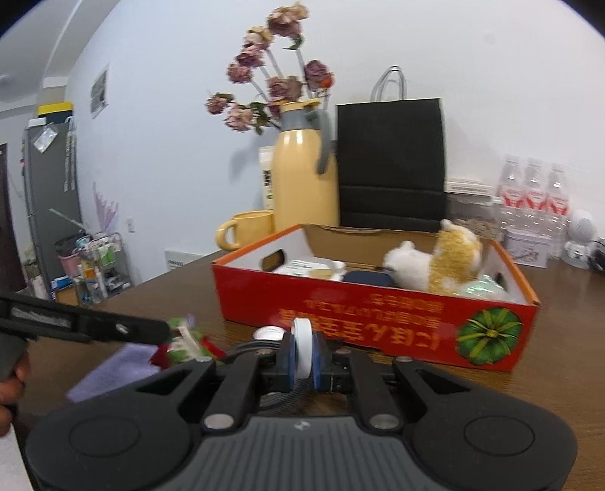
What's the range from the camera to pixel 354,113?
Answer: The distance from the camera to pixel 354,113 is 0.564m.
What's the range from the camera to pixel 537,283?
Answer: The distance from the camera to pixel 537,283 is 0.363m.
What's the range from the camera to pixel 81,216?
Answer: The distance from the camera to pixel 81,216 is 1.968m.
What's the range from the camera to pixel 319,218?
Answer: The distance from the camera to pixel 319,218 is 0.547m.
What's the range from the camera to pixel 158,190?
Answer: The distance from the camera to pixel 158,190 is 1.192m.
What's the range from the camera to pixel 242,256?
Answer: The distance from the camera to pixel 242,256 is 0.348m.
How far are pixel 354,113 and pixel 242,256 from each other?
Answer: The segment joining pixel 354,113 and pixel 242,256 has a length of 0.452m.
